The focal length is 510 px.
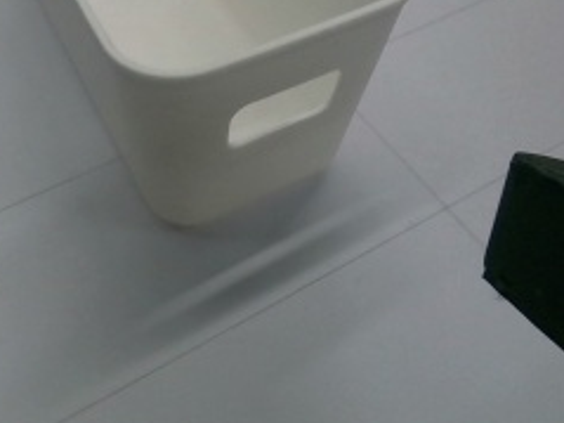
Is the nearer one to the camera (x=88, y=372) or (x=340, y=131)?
(x=88, y=372)

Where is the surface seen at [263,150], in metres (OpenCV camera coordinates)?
(-0.007, -0.021, 0.179)

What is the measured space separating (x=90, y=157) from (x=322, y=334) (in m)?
0.13

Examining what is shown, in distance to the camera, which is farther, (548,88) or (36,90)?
(548,88)

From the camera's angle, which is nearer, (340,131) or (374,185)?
(340,131)

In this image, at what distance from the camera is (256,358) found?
18.7 cm

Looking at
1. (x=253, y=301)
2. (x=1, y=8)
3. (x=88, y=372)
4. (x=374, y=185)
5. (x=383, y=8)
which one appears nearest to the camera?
(x=383, y=8)

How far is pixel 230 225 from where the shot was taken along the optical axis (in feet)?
0.70

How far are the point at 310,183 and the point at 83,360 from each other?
11.9cm

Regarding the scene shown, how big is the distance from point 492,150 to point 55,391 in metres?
0.21

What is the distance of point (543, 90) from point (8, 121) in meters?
0.26

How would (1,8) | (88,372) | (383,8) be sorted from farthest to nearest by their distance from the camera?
1. (1,8)
2. (88,372)
3. (383,8)

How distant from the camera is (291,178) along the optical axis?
21.4cm

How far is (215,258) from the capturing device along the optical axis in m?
0.21

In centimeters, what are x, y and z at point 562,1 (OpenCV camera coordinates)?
(15.4, -11.7, 31.2)

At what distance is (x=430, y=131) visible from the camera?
253 millimetres

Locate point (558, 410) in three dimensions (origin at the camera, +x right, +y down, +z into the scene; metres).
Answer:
(0.094, 0.069, 0.193)

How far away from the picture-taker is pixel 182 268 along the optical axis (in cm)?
20.2

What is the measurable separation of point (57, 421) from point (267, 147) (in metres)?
0.12

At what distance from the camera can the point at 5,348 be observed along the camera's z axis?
6.95 inches

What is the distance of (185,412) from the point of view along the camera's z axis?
0.571 ft

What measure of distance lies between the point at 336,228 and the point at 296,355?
0.188ft

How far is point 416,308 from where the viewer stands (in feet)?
0.68
